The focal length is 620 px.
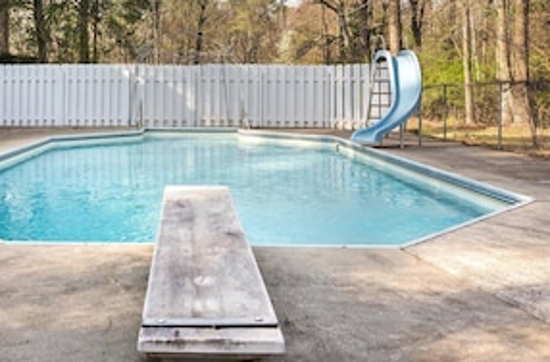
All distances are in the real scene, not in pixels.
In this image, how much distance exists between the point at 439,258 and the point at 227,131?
1072 cm

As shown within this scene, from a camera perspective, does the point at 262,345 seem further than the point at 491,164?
No

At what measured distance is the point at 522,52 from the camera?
46.7ft

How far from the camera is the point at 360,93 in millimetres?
16176

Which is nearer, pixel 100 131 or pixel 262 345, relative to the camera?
pixel 262 345

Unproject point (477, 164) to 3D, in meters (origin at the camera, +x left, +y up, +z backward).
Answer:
(-2.75, 0.27, -9.25)

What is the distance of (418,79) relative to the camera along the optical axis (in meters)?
11.2

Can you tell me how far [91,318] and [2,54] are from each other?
59.6 feet

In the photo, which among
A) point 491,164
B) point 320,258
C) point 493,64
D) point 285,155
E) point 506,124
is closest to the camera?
point 320,258

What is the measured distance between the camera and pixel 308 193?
846 cm

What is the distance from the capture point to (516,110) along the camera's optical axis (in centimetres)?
1558

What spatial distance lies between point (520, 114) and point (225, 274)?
46.8ft

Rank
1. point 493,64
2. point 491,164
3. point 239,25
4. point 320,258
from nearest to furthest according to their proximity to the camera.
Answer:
point 320,258, point 491,164, point 493,64, point 239,25

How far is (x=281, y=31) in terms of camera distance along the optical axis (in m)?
29.2

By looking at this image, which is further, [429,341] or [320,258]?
[320,258]

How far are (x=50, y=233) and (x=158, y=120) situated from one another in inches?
401

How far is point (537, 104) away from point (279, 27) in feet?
51.3

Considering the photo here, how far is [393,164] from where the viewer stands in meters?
10.0

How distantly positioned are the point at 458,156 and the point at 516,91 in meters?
5.58

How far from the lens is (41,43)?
19869mm

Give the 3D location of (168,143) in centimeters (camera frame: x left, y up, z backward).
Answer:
(238, 83, -1348)

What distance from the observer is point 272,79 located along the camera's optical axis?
52.7 ft

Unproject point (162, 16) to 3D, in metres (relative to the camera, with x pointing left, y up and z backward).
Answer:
(5.23, 7.66, -27.70)
